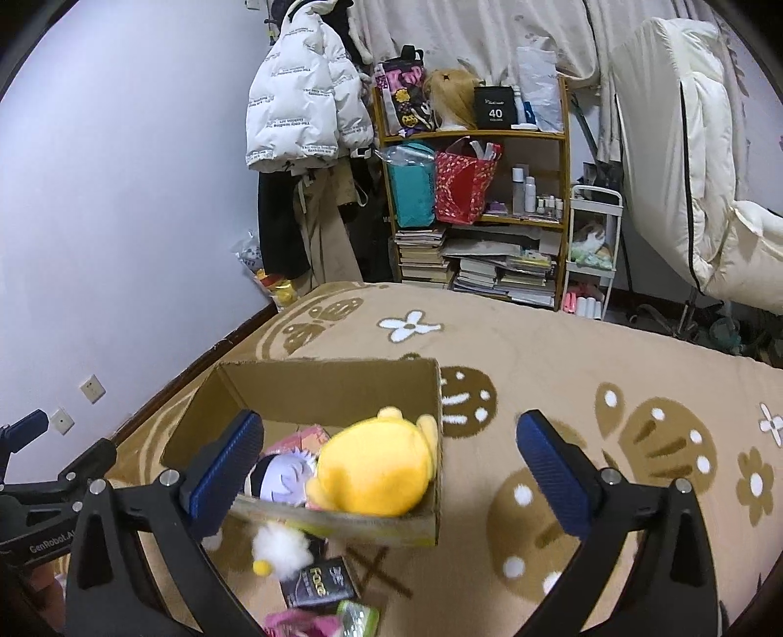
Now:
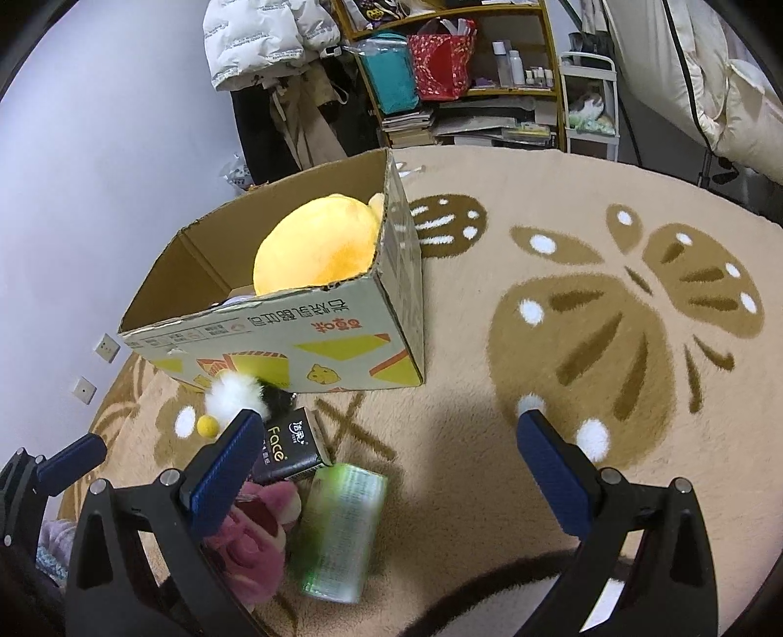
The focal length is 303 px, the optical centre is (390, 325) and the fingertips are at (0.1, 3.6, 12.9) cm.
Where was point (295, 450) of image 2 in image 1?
[336, 588]
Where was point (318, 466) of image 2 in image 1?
[349, 600]
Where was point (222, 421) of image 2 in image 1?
[278, 567]
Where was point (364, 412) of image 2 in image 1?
[388, 562]
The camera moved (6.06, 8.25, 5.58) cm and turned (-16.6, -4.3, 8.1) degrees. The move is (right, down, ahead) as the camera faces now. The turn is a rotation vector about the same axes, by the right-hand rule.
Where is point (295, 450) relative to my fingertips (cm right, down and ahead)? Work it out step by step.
Same point in image 1: (336, 588)
Lens distortion: significant, but it mostly cancels in the depth
With the camera's turn undone = (336, 588) rotated by (16.6, 4.3, -8.1) degrees = (392, 464)
Parallax in x = 392 - 295 = 97 px
Pixels from centre = 392 - 390 = 2 px
Depth = (focal length · move right - pixels from centre · move ahead) / parallax = (303 · 6.06 - 2 · 5.58) / 97 = (1836.18 - 11.16) / 97 = 1825.02 / 97 = 18.8 cm
Right of the camera ≈ -6.5 cm
Down from the camera ≈ 8.6 cm
Offset = (right, down, depth) - fingertips = (-6.5, 8.6, 18.8) - (0.1, 3.6, 12.9) = (-6.6, 5.0, 5.9) cm
Is that point where the fingertips would close? no
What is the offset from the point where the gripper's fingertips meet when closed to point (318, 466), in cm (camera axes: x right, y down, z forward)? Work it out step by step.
Same point in image 1: (349, 600)
Lens distortion: too large to triangulate
Depth ≈ 17.6 cm
Right of the camera ≈ -4.6 cm
Down from the camera ≈ 9.1 cm
Offset = (right, down, depth) - fingertips = (-4.6, 9.1, 17.6) - (0.1, 3.6, 12.9) = (-4.7, 5.5, 4.7) cm
Is that point where the fingertips would close? no
